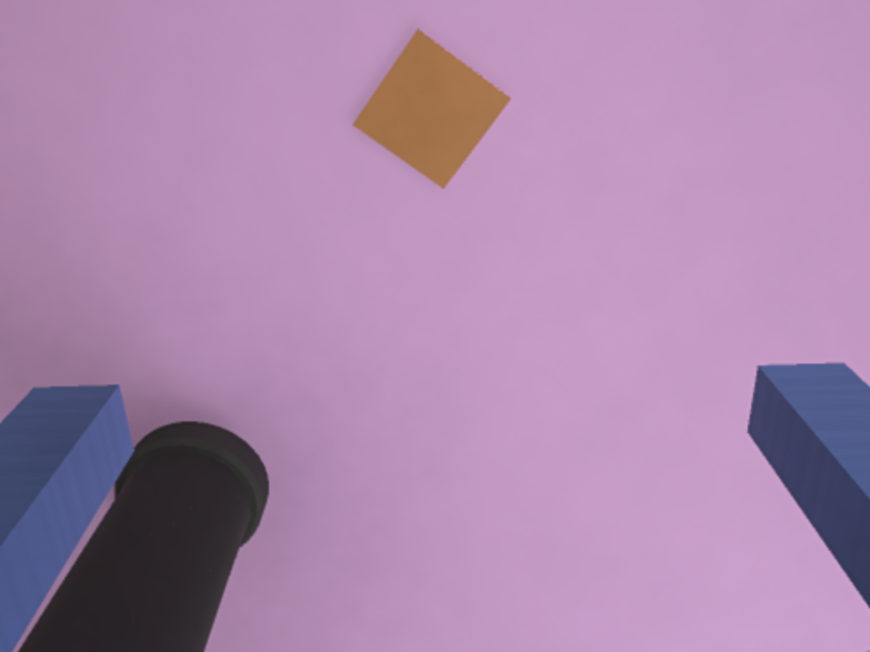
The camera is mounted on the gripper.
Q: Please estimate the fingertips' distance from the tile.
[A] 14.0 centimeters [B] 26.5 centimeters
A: B
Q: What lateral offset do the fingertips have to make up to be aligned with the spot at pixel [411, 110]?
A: 1.0 centimeters left.
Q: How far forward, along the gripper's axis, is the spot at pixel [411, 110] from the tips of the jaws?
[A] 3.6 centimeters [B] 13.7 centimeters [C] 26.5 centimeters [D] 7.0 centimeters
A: C
